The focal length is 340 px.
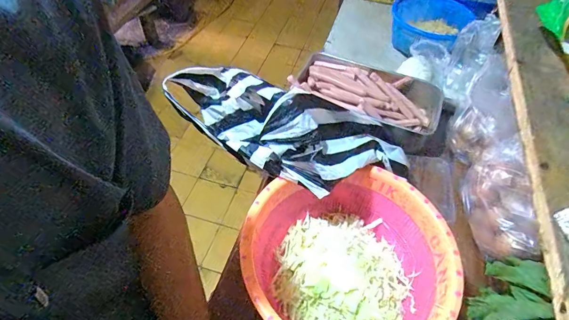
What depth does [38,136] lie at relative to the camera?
35.9cm

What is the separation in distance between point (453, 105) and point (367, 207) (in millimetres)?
386

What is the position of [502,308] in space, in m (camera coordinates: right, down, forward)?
(0.298, 0.202, 0.470)

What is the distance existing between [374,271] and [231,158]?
1.135 metres

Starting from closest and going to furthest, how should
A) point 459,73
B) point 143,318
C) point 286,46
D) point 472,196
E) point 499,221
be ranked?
point 143,318 < point 499,221 < point 472,196 < point 459,73 < point 286,46

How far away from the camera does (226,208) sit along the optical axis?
61.27 inches

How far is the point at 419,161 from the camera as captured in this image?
80.8cm

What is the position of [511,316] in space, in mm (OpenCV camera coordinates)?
(299, 207, 453)

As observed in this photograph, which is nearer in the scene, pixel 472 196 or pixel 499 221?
pixel 499 221

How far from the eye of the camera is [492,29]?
75.3cm

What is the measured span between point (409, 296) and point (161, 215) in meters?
0.427

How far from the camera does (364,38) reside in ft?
3.991

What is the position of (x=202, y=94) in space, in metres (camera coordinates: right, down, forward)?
(-0.162, -0.131, 0.683)

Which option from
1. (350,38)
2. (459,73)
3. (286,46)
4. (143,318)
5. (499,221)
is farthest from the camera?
(286,46)

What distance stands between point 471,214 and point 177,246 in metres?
0.576

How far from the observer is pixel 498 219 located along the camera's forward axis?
62.2cm

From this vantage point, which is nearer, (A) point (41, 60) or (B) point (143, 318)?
(A) point (41, 60)

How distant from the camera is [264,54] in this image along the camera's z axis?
7.762 ft

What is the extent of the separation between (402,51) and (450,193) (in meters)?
0.492

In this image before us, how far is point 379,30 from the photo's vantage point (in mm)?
1146

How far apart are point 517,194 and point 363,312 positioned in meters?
0.348

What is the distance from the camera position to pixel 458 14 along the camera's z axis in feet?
3.227

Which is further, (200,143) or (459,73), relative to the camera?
(200,143)
